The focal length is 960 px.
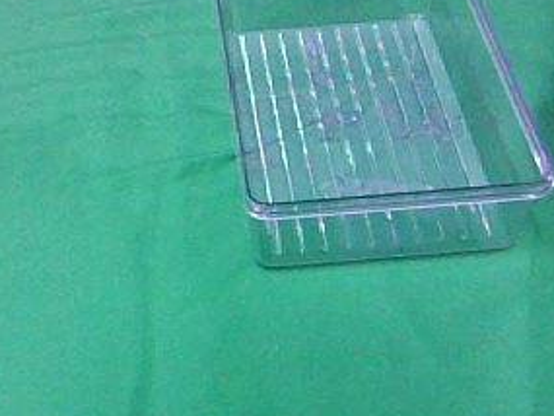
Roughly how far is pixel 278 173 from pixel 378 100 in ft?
0.25

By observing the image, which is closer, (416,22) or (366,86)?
(366,86)

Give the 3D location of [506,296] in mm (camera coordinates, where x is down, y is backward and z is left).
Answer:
(40, -441, -102)

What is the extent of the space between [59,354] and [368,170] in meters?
0.18

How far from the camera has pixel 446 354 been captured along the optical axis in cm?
41.9

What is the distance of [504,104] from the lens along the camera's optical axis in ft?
1.52

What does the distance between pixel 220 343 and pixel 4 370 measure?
94mm

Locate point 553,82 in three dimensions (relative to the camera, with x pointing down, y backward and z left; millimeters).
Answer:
(-67, -534, -147)

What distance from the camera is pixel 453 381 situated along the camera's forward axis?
410mm

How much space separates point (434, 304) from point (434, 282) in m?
0.01

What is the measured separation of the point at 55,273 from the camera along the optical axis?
440mm

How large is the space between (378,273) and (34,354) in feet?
0.53

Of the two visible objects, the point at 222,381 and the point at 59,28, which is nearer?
the point at 222,381

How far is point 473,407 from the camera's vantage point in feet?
1.32

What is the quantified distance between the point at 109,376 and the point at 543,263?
204 millimetres

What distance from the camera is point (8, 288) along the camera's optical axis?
43.3cm

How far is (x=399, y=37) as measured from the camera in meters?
0.56

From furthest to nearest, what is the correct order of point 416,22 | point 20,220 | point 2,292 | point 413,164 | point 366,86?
point 416,22, point 366,86, point 413,164, point 20,220, point 2,292

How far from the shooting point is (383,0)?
559 millimetres

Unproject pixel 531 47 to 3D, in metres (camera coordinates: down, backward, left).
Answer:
(-0.089, -0.552, -0.140)

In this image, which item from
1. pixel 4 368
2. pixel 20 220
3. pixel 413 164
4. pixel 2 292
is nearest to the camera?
pixel 4 368

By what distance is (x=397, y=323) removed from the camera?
428 millimetres

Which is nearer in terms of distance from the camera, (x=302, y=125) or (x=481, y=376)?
(x=481, y=376)
